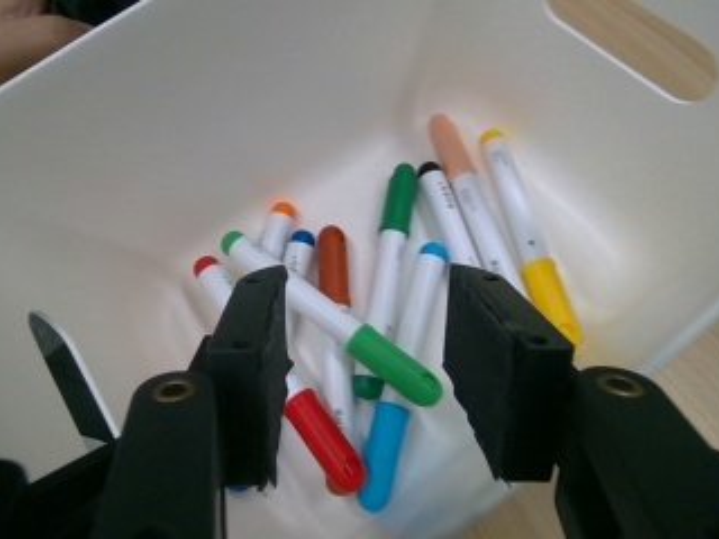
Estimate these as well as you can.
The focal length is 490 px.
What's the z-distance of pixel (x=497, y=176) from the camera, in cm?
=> 28.2 cm.
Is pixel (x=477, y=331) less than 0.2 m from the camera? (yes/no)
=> Yes.
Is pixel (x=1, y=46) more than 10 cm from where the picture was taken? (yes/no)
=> Yes.
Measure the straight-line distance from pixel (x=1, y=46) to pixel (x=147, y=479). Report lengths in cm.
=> 25.8 cm.
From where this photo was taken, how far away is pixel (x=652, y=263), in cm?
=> 25.2 cm.
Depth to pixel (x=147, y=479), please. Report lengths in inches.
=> 2.1 in.
